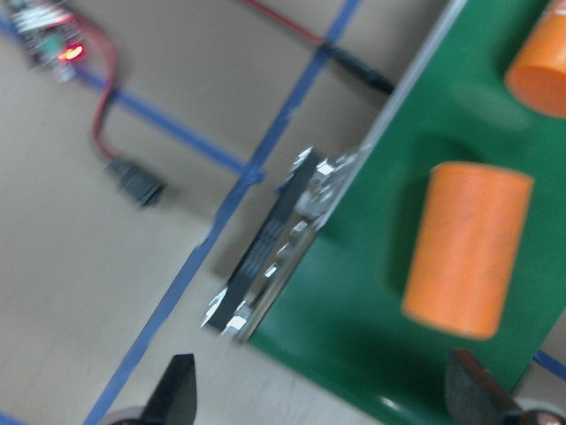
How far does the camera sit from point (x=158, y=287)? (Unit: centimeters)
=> About 29.2 centimeters
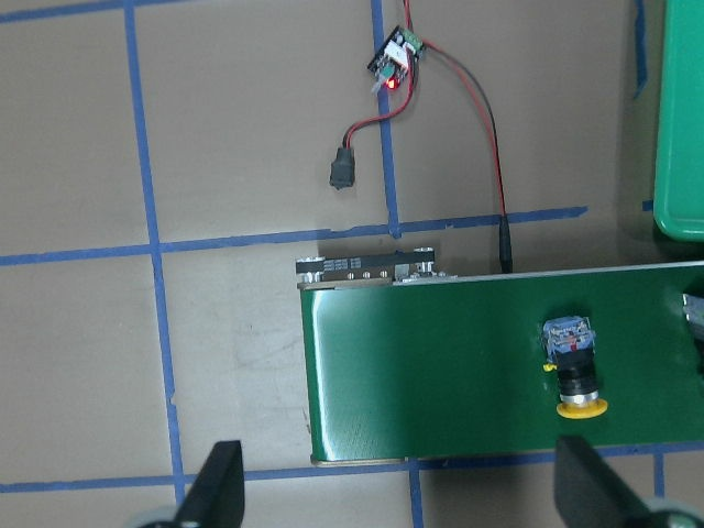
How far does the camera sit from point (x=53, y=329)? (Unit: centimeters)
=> About 52.1 centimeters
